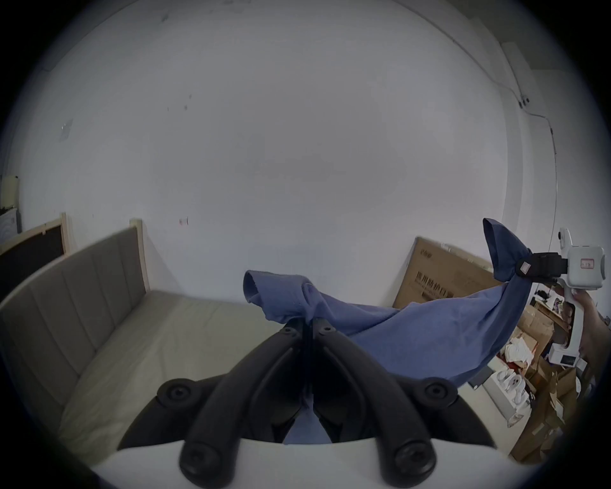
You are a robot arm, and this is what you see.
Camera-to-point [414, 153] range?
[1] 57.1 centimeters [2] 80.4 centimeters
Answer: 2
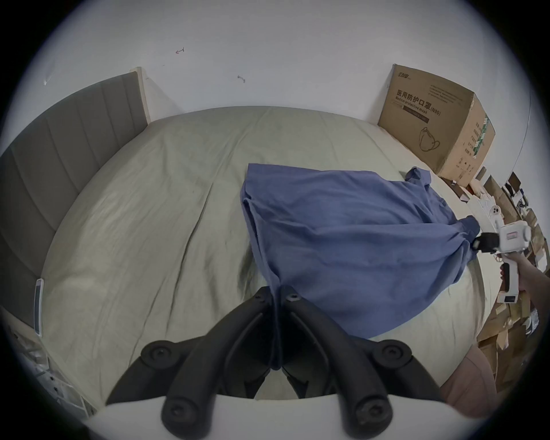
Camera-to-point [240, 202] range?
[1] 26.7 centimeters [2] 13.4 centimeters [3] 18.9 centimeters [4] 37.8 centimeters
Answer: 1
